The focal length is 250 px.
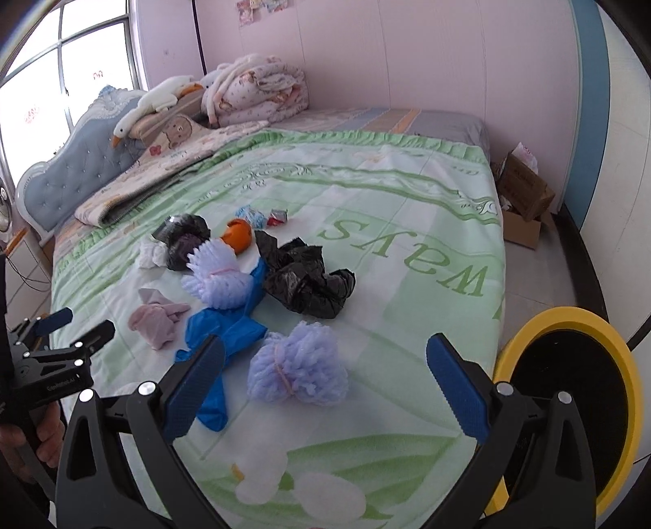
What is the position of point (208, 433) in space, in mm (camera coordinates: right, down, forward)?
(-93, 132, 145)

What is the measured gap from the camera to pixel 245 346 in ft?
0.592

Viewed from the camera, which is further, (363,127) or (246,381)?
(363,127)

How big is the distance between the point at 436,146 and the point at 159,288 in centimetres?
70.9

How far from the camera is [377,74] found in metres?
1.209

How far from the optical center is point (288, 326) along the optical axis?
223 mm

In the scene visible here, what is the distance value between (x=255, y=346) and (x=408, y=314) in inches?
5.65

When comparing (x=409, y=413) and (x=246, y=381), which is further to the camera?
(x=246, y=381)

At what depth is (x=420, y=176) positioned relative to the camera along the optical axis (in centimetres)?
43.9

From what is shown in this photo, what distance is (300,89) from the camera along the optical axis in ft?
4.582

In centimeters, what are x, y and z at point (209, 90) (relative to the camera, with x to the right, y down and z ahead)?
(-78.7, -115.9, 122.6)

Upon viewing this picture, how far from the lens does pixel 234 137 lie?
3.041 feet

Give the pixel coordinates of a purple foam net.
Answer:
(299, 370)

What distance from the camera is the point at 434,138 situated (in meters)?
0.642

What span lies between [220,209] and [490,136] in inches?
58.78

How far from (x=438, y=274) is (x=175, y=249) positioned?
1.101ft

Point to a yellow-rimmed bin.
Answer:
(600, 386)

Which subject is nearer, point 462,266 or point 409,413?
point 409,413

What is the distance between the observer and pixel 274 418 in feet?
0.518
